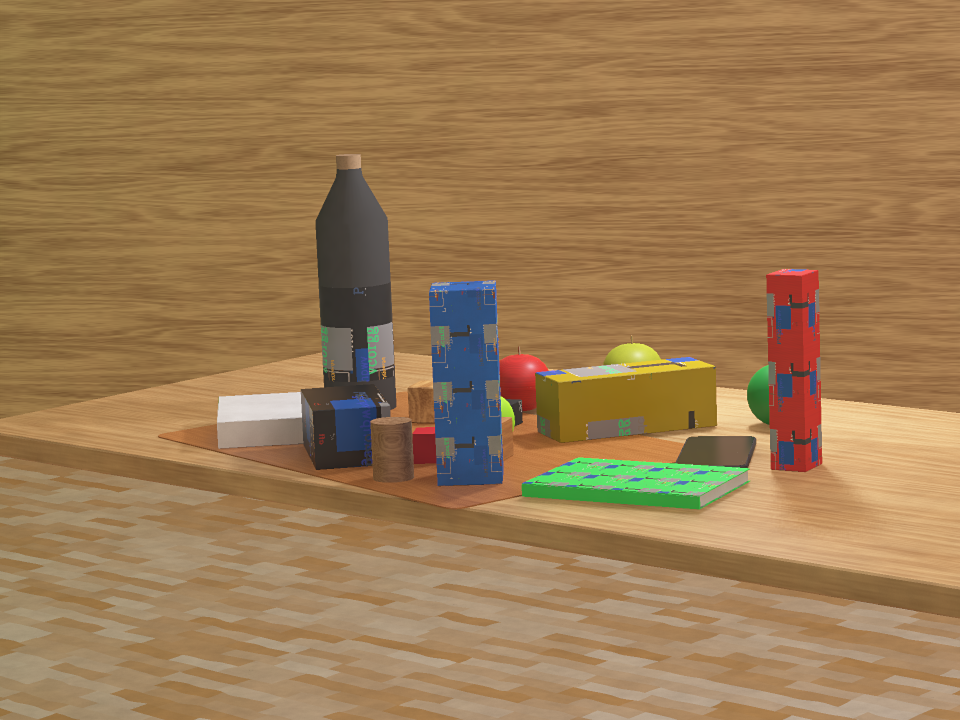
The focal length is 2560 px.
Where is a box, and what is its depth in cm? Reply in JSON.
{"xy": [341, 424], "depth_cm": 278.2}
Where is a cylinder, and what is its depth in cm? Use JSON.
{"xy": [392, 449], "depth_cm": 270.0}
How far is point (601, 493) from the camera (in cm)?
257.0
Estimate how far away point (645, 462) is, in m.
2.69
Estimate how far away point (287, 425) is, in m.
2.93
